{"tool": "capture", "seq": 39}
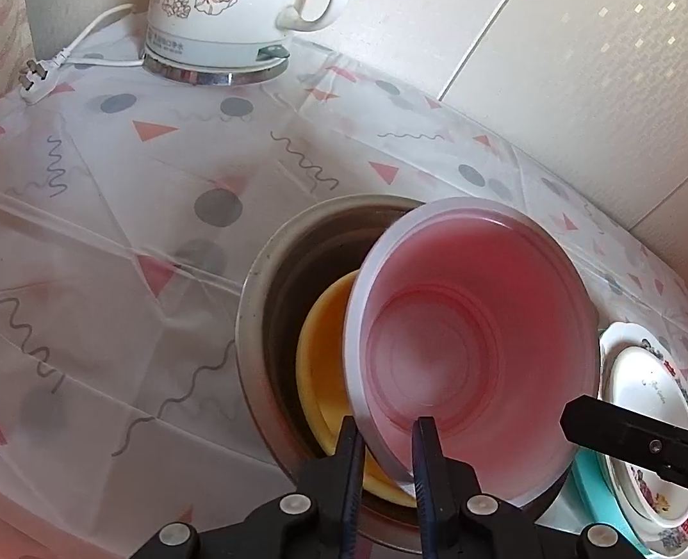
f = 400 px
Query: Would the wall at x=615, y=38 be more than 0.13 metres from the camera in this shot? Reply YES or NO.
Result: YES
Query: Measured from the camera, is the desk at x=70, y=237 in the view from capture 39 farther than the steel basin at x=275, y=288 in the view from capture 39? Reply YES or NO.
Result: YES
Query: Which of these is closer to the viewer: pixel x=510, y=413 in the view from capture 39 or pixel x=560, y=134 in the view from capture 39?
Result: Should be pixel x=510, y=413 in the view from capture 39.
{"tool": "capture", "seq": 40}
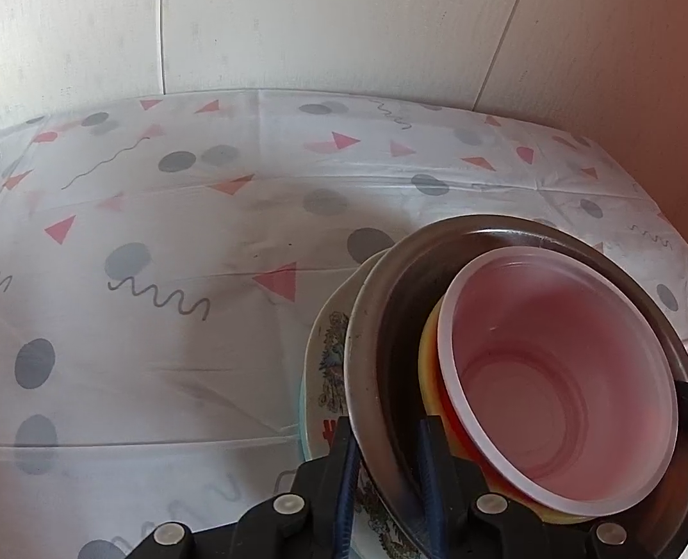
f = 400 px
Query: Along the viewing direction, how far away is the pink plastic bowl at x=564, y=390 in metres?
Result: Estimated at 0.160 metres.
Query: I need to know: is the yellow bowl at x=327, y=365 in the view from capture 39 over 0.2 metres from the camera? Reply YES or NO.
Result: NO
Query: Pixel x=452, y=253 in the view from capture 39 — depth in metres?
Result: Its depth is about 0.157 metres.
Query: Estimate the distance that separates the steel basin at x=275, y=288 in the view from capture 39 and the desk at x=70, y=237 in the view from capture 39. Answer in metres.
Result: About 0.136 metres, straight-line.
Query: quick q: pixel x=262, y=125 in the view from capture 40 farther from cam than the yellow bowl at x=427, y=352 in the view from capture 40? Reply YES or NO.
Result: YES
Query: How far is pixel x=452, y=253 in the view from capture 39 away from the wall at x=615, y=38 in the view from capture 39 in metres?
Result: Around 0.430 metres.
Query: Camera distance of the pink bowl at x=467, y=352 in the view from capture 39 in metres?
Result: The depth is 0.170 metres.
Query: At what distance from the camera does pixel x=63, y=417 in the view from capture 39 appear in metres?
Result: Close to 0.136 metres.
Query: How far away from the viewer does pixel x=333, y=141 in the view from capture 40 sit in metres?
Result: It's 0.328 metres away.
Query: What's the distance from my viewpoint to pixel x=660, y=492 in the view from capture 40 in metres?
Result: Depth: 0.106 metres.
